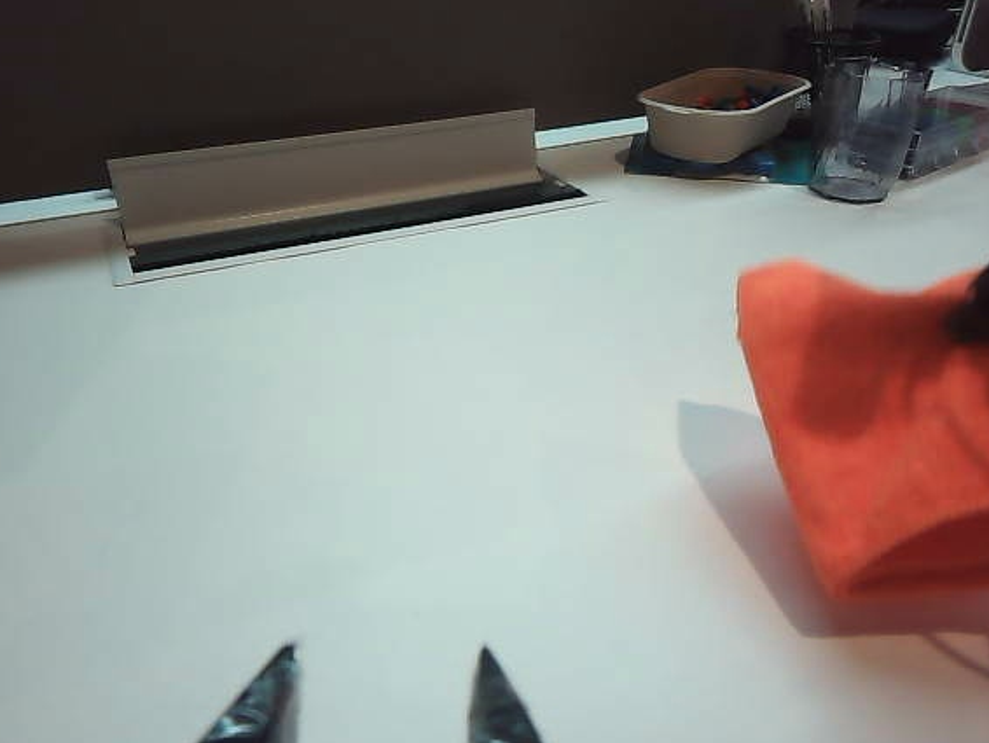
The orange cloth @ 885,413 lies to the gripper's right.
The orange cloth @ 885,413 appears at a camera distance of 11 in.
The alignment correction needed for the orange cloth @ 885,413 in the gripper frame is 6 in to the right and 3 in down.
